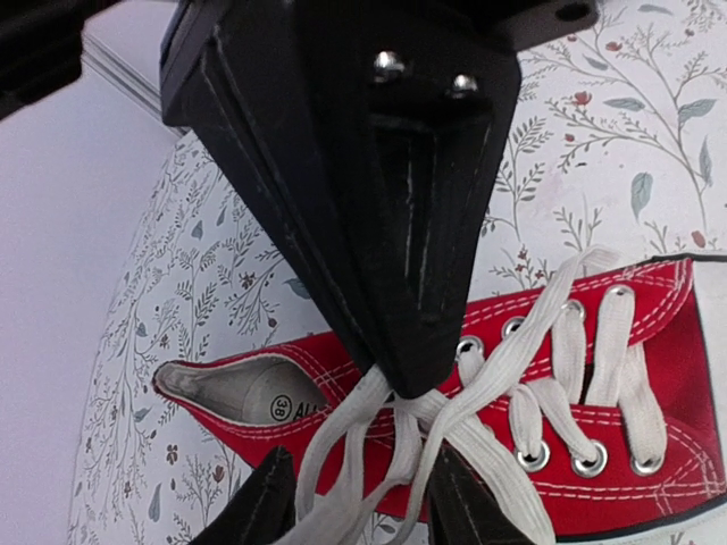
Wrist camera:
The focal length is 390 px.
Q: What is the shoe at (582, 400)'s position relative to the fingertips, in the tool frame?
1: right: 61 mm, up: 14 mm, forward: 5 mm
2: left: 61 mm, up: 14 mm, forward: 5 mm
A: 1: right: 61 mm, up: 14 mm, forward: 5 mm
